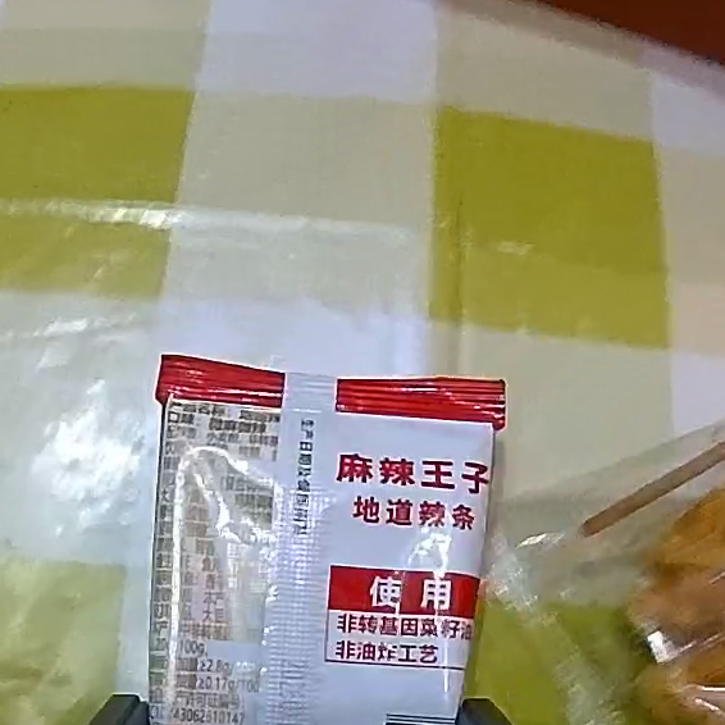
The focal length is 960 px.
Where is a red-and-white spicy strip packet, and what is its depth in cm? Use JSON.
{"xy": [324, 611], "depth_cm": 15.3}
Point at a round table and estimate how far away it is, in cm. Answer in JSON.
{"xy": [81, 150], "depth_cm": 20.1}
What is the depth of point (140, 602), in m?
0.180
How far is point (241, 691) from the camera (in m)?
0.150
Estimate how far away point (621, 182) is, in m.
0.204
